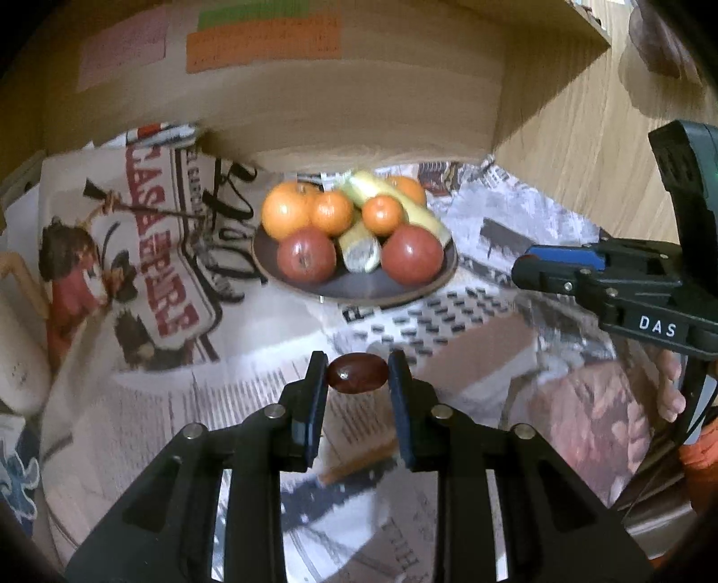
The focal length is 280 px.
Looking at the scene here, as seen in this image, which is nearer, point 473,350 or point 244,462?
point 244,462

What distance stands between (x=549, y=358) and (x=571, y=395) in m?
0.038

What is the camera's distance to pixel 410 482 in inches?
4.51

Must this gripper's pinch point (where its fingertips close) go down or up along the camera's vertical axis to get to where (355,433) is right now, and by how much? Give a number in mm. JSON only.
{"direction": "down", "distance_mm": 45}

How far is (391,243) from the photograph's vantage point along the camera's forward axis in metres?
0.204

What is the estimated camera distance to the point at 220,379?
0.516 ft

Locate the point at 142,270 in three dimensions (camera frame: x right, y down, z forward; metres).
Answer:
(-0.224, -0.020, 0.220)

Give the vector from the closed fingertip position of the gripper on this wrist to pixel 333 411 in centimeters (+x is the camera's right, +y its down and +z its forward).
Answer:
(-1.5, 3.6, 1.8)

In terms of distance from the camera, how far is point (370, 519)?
0.098 meters

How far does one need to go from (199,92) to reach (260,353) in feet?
1.089

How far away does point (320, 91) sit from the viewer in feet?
0.999

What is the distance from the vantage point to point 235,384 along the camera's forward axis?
0.513 ft

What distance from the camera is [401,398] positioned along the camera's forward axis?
0.086 metres

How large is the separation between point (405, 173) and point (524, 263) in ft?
1.099

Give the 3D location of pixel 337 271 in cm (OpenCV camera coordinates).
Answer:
(-1.9, -1.5, 23.6)

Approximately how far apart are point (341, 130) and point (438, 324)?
31.2 cm

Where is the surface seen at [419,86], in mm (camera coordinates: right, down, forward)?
(93, -316, 339)

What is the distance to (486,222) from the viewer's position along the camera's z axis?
1.106 feet

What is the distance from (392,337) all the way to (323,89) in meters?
0.335

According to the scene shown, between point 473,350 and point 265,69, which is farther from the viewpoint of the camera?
point 265,69

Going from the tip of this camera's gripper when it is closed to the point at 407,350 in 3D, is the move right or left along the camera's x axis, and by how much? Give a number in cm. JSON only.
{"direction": "right", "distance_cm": 3.3}

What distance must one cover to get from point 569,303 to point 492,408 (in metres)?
0.154

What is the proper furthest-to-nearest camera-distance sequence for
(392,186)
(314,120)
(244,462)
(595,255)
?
(314,120) → (392,186) → (595,255) → (244,462)

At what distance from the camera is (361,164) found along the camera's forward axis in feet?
1.324

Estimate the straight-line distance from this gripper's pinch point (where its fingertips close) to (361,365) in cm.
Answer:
1.5

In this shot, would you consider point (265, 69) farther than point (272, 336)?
Yes

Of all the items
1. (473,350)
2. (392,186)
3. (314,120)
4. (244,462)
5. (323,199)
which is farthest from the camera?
(314,120)
